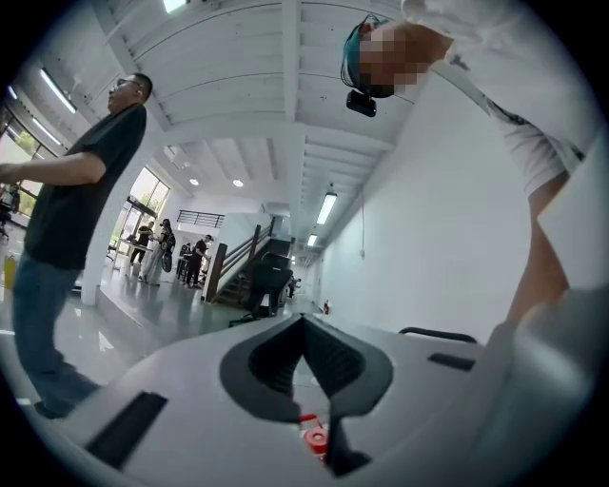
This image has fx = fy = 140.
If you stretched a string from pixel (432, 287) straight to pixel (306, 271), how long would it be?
The distance from pixel (432, 287) to pixel (306, 271) is 3.43 m.
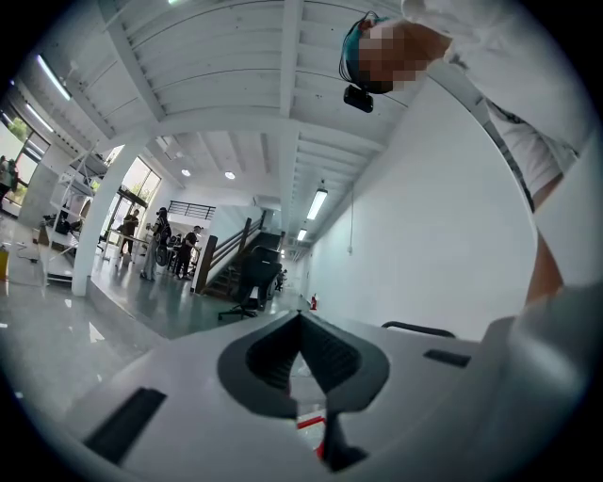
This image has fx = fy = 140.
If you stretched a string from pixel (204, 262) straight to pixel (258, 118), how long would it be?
The distance from pixel (204, 262) to pixel (258, 118) is 2.66 m.
